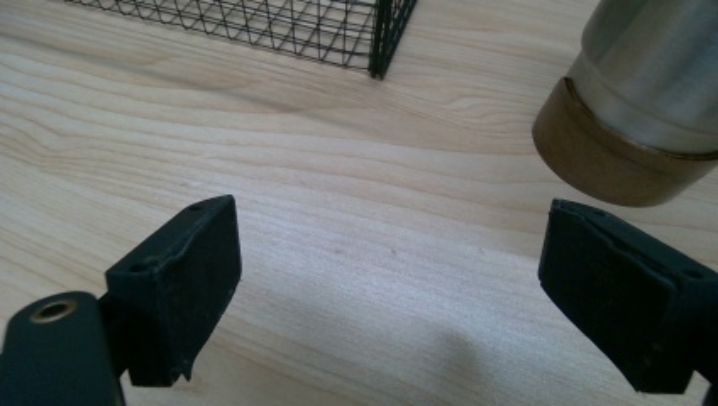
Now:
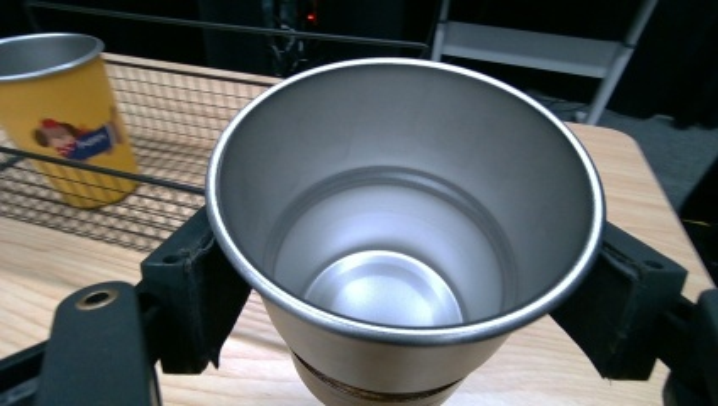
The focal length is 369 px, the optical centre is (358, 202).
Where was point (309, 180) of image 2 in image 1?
out of view
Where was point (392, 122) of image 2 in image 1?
out of view
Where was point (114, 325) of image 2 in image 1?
on the gripper
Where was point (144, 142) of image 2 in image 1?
out of view
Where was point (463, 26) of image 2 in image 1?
out of view
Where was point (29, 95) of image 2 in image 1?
out of view
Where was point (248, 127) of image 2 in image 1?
out of view
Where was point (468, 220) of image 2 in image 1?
out of view
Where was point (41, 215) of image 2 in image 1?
out of view
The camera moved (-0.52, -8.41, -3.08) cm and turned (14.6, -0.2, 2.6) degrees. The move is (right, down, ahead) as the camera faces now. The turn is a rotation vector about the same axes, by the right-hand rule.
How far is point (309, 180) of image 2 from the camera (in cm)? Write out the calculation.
Same point in image 1: out of view, so can't triangulate
Depth ≈ 10.4 cm
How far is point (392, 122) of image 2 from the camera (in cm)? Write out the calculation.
Same point in image 1: out of view, so can't triangulate
Depth ≈ 10.3 cm
